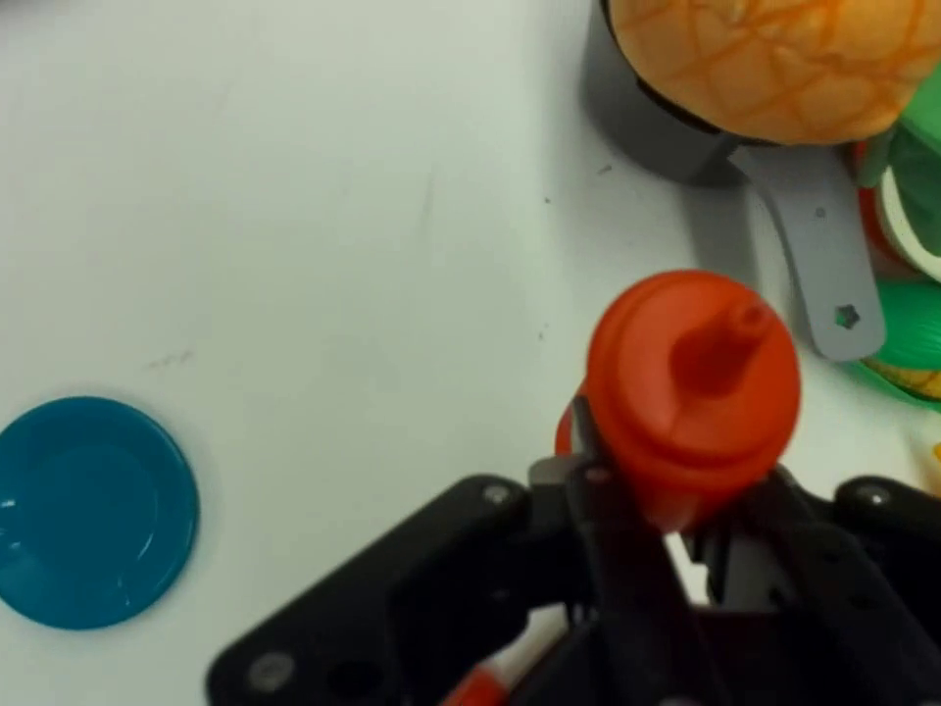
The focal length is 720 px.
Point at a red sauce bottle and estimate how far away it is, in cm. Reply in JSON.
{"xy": [696, 377], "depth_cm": 11.3}
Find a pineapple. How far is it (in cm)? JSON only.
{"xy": [797, 68], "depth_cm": 18.4}
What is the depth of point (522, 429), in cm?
30.6
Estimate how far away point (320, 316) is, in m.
0.312
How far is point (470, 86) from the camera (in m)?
0.311
